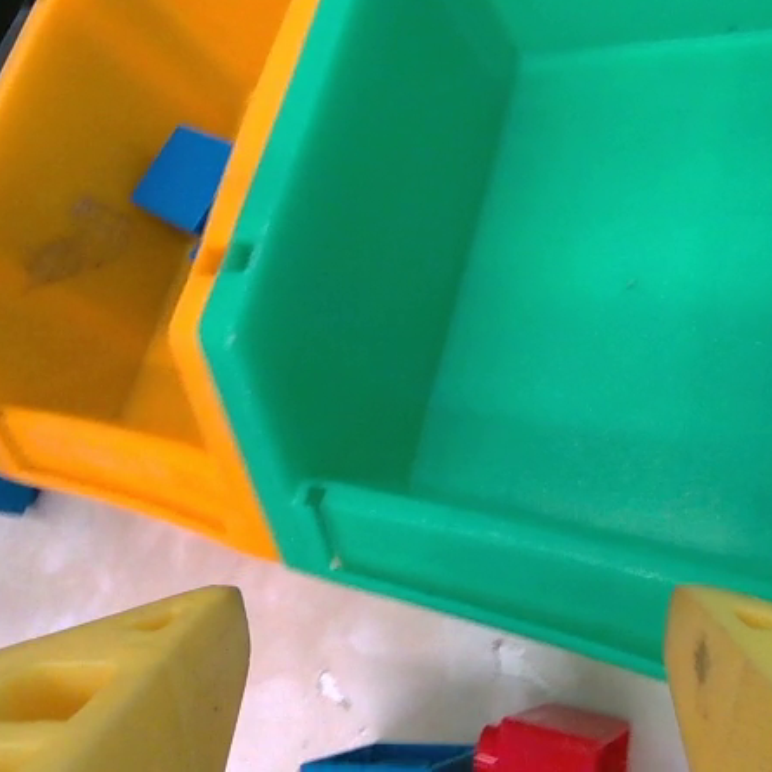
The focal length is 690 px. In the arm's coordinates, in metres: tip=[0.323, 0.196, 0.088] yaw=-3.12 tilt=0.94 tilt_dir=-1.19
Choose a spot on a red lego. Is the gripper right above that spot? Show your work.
Red lego: at (554, 743)
Where the gripper would land: (552, 629)
Error right in the image ≈ -0.002 m
Error up in the image ≈ -0.020 m
Image right, in the arm's axes = (cos(yaw), sin(yaw)) = (cos(-3.12), sin(-3.12)) = (-1.000, -0.022)
Image up, in the arm's axes = (-sin(yaw), cos(yaw)) = (0.022, -1.000)
Move = error right · image right + error up · image up = -0.002 · (-1.000, -0.022) + (-0.020) · (0.022, -1.000) = (0.002, 0.020) m
Target = tip + move = (0.323, 0.196) + (0.002, 0.020) = (0.325, 0.216) m
Length of the move = √(0.002² + 0.020²) = 0.02010 m
Lined up (within 0.02 m)? 0.02010 ≥ 0.02, so no
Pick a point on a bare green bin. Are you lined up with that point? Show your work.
Bare green bin: at (592, 564)
Where the gripper would land: (552, 629)
Error right in the image ≈ 0.010 m
Error up in the image ≈ 0.010 m
Image right, in the arm's axes = (cos(yaw), sin(yaw)) = (cos(-3.12), sin(-3.12)) = (-1.000, -0.022)
Image up, in the arm's axes = (-sin(yaw), cos(yaw)) = (0.022, -1.000)
Move = error right · image right + error up · image up = 0.010 · (-1.000, -0.022) + 0.010 · (0.022, -1.000) = (-0.010, -0.010) m
Target = tip + move = (0.323, 0.196) + (-0.010, -0.010) = (0.313, 0.186) m
Length of the move = √((-0.010)² + (-0.010)²) = 0.014 m
Lined up (within 0.02 m)? 0.014 < 0.02, so yes
